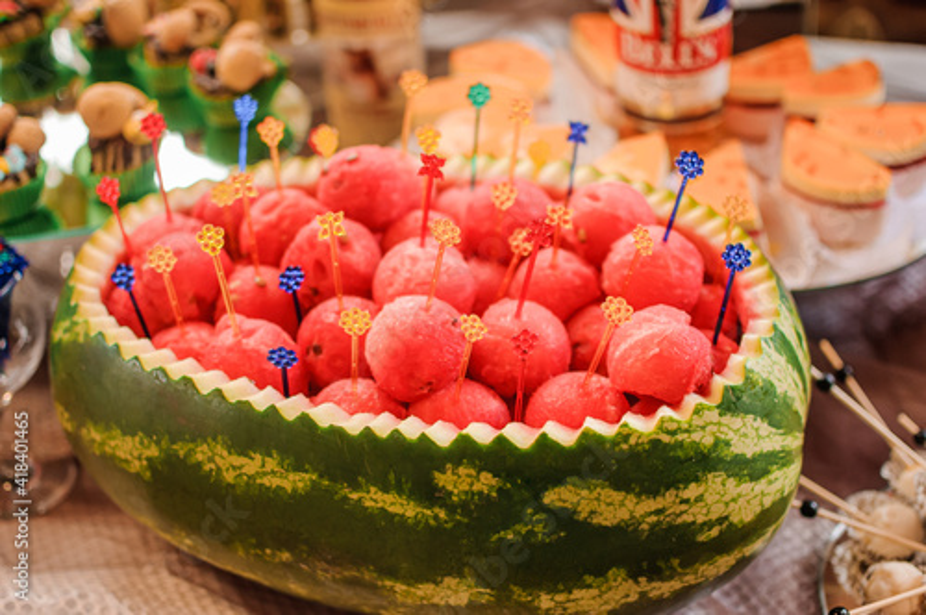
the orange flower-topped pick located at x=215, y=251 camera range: 0.644 m
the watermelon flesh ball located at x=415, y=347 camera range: 0.628 m
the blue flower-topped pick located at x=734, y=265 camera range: 0.638 m
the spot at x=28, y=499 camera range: 0.794 m
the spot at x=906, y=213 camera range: 0.920 m
